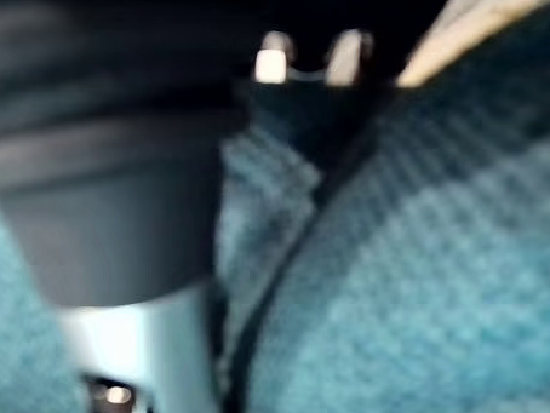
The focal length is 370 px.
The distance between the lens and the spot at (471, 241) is 3in.
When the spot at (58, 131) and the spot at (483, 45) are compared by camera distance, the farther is the spot at (483, 45).
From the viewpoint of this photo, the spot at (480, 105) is 4in away.
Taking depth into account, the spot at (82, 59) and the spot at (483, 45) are 4in apart.
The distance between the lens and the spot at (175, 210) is 3in.
